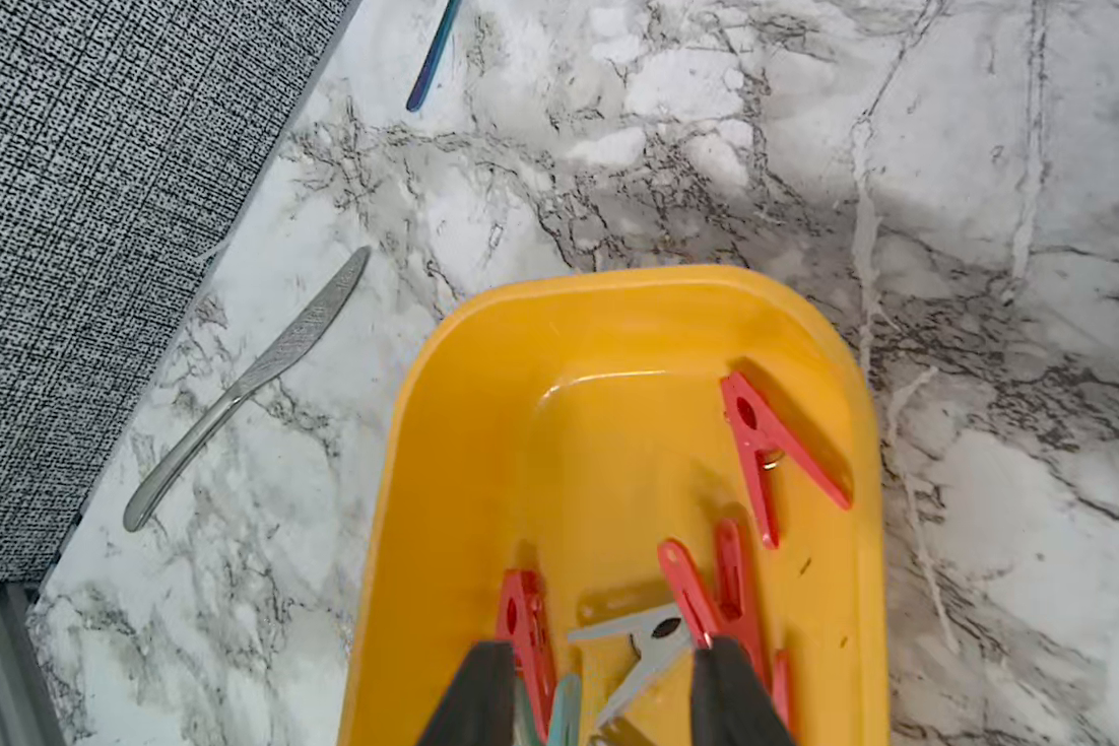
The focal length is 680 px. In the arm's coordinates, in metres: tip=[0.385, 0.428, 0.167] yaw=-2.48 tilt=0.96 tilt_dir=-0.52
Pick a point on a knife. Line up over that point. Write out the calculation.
Knife: pixel (303, 333)
Where the gripper would land: (828, 640)
Gap right in the image ~ -0.273 m
Gap up in the image ~ 0.140 m
Image right, in the arm's axes = (cos(yaw), sin(yaw)) = (cos(-2.48), sin(-2.48)) = (-0.789, -0.614)
Image up, in the arm's axes = (-sin(yaw), cos(yaw)) = (0.614, -0.789)
Move = gap right * image right + gap up * image up = -0.273 * (-0.789, -0.614) + 0.140 * (0.614, -0.789) = (0.301, 0.057) m
Goal = tip + move = (0.385, 0.428) + (0.301, 0.057) = (0.686, 0.485) m
Distance to move = sqrt(0.301**2 + 0.057**2) = 0.306 m
Lined up already (within 0.02 m)? 0.306 >= 0.02, so no
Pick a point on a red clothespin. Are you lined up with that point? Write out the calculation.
Red clothespin: pixel (519, 612)
Where the gripper would land: (828, 640)
Gap right in the image ~ -0.110 m
Gap up in the image ~ 0.006 m
Image right, in the arm's axes = (cos(yaw), sin(yaw)) = (cos(-2.48), sin(-2.48)) = (-0.789, -0.614)
Image up, in the arm's axes = (-sin(yaw), cos(yaw)) = (0.614, -0.789)
Move = gap right * image right + gap up * image up = -0.110 * (-0.789, -0.614) + 0.006 * (0.614, -0.789) = (0.090, 0.063) m
Goal = tip + move = (0.385, 0.428) + (0.090, 0.063) = (0.475, 0.491) m
Distance to move = sqrt(0.090**2 + 0.063**2) = 0.110 m
Lined up (within 0.02 m)? 0.110 >= 0.02, so no
